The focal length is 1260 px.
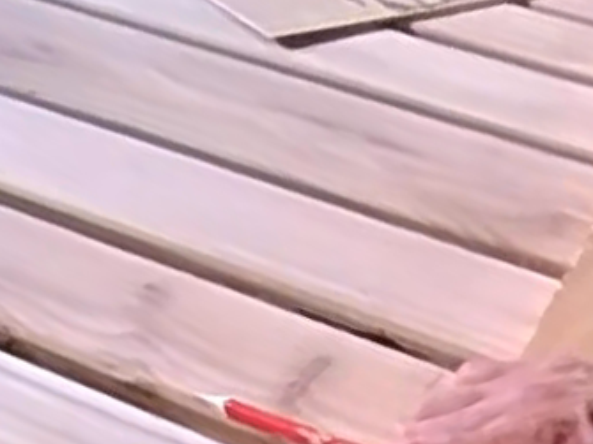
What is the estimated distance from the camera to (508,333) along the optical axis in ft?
2.105

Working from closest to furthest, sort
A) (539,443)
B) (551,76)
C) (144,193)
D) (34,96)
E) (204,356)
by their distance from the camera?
1. (539,443)
2. (204,356)
3. (144,193)
4. (34,96)
5. (551,76)

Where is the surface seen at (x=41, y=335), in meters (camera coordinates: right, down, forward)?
(-0.126, 0.056, 0.625)

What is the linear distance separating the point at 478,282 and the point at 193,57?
11.93 inches

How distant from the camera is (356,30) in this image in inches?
37.34

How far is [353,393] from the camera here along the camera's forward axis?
0.597 meters

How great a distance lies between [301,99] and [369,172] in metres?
0.093

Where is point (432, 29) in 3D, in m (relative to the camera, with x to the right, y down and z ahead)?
(0.103, -0.145, 0.970)

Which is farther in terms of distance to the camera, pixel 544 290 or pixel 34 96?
pixel 34 96

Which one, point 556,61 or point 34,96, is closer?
point 34,96

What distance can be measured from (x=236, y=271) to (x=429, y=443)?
25.1 centimetres

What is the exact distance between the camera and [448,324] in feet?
2.140

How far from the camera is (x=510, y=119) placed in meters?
0.863

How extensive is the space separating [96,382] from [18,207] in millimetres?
160

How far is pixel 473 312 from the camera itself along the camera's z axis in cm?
65.8

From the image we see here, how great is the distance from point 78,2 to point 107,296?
0.372 metres

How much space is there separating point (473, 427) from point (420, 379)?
0.150 metres

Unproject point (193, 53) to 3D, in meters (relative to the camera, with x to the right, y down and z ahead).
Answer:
(-0.071, -0.116, 0.897)

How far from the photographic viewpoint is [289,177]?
0.765m

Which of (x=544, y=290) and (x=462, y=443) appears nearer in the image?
(x=462, y=443)

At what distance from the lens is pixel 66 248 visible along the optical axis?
0.684 metres

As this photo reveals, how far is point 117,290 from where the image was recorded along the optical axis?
25.68 inches

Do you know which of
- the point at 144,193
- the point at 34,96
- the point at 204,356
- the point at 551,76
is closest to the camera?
the point at 204,356
